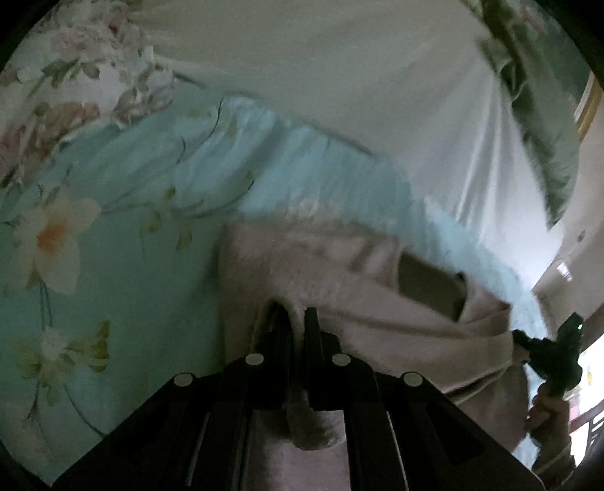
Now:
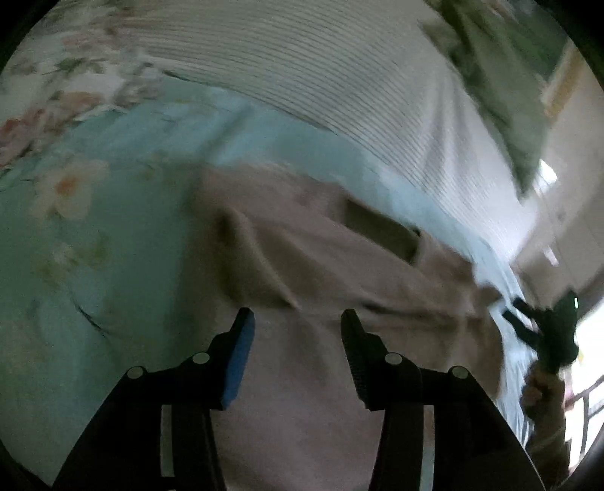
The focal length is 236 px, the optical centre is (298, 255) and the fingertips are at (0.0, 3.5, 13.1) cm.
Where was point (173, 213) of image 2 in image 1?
[192, 285]
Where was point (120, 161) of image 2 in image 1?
[116, 201]
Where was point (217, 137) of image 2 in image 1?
[242, 166]
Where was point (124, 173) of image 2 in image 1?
[120, 220]
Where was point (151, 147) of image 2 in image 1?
[156, 180]
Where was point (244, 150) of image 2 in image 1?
[277, 186]
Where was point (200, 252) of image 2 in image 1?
[234, 351]
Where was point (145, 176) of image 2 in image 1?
[148, 225]
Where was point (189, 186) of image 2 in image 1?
[211, 242]
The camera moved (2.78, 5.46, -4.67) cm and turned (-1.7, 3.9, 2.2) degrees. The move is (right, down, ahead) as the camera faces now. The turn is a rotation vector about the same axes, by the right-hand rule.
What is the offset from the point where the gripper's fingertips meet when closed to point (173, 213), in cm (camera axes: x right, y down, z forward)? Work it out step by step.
Match in image 1: (192, 285)
Lens distortion: too large to triangulate
Estimated depth: about 17.3 cm
Right of the camera: about -10.3 cm
Down from the camera: about -3.5 cm
From the fingertips = (right, down, depth) - fingertips = (-10.3, -3.5, 17.3) - (0.0, 3.5, 13.1) = (-10.3, -7.0, 4.2) cm
Between the fingers? no
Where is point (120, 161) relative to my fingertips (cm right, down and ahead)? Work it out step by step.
Match in image 1: (116, 201)
Lens distortion: too large to triangulate
Estimated depth: about 17.2 cm
Right of the camera: about -17.7 cm
Down from the camera: about -9.4 cm
From the fingertips = (right, down, depth) - fingertips = (-17.7, -9.4, 17.2) - (0.0, 3.5, 13.1) = (-17.7, -12.9, 4.1) cm
Between the fingers? no
